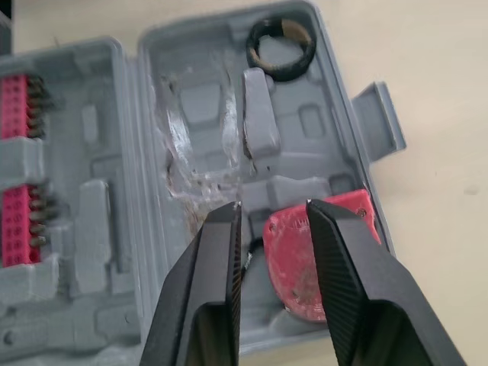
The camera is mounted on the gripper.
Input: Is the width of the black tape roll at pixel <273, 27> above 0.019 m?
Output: Yes.
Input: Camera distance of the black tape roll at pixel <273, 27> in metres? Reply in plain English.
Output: Roughly 0.198 m.
